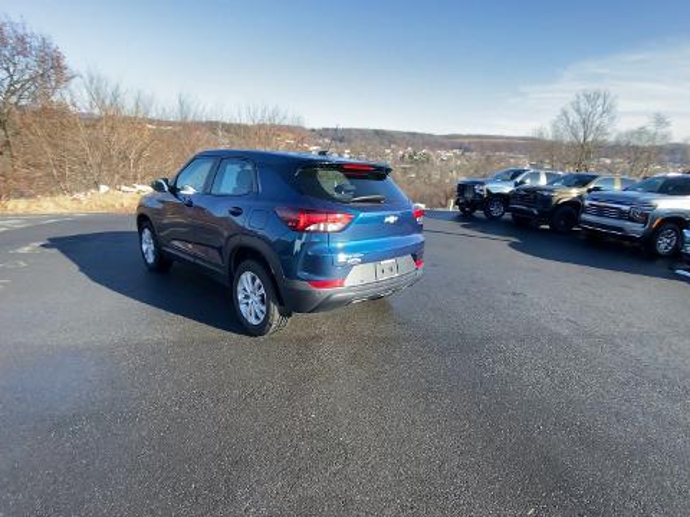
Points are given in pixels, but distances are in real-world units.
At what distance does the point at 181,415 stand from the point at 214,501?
0.88m

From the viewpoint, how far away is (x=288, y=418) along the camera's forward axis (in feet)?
9.40

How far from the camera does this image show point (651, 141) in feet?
136

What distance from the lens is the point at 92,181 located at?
72.2 ft

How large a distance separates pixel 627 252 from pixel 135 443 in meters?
10.5

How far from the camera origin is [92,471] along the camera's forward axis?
2.35 metres

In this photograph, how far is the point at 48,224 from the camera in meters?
11.3

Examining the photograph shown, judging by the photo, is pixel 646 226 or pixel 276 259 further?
pixel 646 226

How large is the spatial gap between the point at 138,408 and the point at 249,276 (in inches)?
61.4

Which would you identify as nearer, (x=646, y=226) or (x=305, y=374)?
(x=305, y=374)

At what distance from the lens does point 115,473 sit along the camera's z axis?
234 centimetres

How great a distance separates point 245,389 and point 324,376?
641 millimetres

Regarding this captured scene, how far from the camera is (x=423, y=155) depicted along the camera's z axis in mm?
52764

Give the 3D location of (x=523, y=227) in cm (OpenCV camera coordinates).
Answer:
(571, -99, 1299)

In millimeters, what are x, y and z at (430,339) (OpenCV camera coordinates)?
(872, 827, 4176)

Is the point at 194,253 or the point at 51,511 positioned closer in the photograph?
the point at 51,511

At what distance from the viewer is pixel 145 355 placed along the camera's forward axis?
3.76m

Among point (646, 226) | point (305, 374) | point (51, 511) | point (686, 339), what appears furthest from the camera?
point (646, 226)

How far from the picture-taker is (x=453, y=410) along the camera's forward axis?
118 inches

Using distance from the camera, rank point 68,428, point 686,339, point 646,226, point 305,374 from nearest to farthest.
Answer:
point 68,428
point 305,374
point 686,339
point 646,226

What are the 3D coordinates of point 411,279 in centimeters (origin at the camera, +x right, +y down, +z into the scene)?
(70, 22, 430)

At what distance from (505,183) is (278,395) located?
533 inches

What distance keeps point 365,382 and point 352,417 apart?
0.48m
